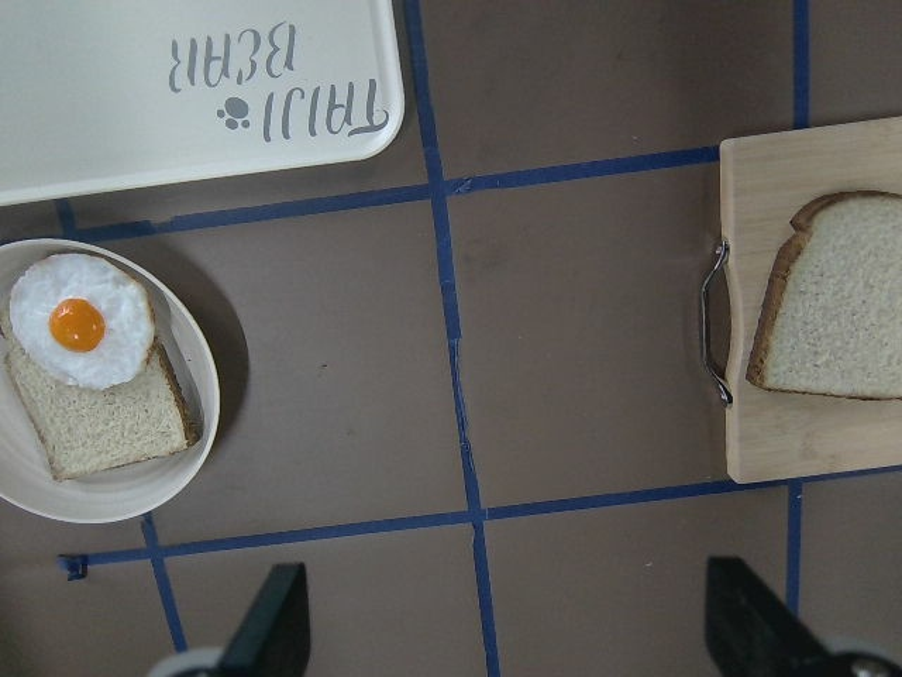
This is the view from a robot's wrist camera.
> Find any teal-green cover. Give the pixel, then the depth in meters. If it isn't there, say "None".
None
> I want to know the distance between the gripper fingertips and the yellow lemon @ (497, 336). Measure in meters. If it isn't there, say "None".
None
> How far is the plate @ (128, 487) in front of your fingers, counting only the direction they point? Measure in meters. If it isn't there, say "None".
The remaining forward travel before the fingers are even with the plate @ (128, 487) is 0.298 meters.
